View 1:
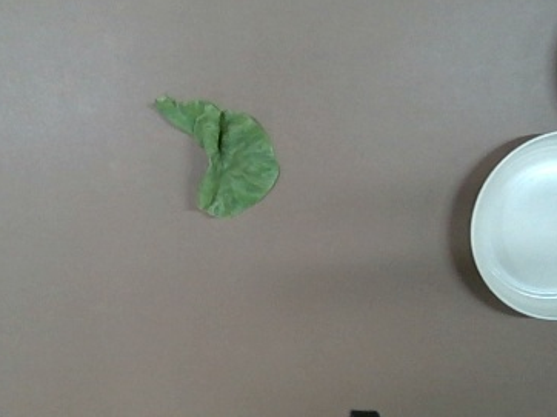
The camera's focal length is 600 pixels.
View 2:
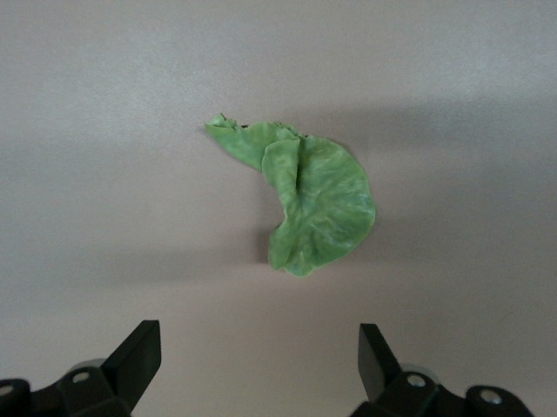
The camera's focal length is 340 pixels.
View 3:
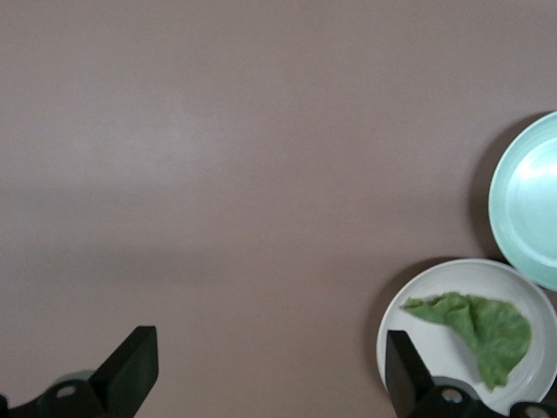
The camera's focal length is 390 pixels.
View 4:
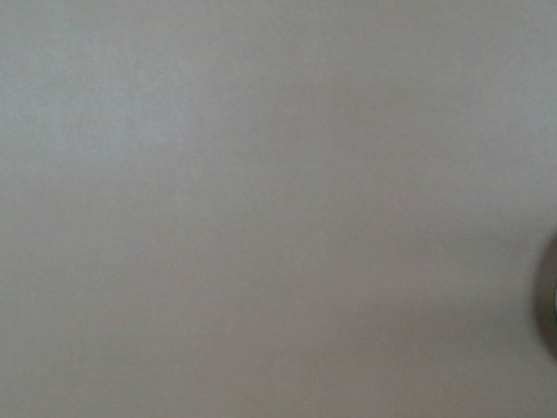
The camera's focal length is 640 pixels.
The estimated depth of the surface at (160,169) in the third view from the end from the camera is 25.9 cm.
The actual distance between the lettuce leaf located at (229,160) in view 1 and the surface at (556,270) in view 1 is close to 36.7 cm.
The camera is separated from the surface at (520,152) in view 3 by 40.0 cm.
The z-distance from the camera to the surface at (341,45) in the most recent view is 60.6 cm.
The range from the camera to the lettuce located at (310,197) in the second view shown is 25.7 cm.
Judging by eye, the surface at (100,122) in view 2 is 24.8 cm from the camera.
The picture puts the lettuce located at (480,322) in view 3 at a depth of 41.4 cm.
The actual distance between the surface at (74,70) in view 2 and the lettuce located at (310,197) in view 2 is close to 19.3 cm.
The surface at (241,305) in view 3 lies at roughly 46.3 cm from the camera.
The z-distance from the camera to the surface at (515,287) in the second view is 28.9 cm.
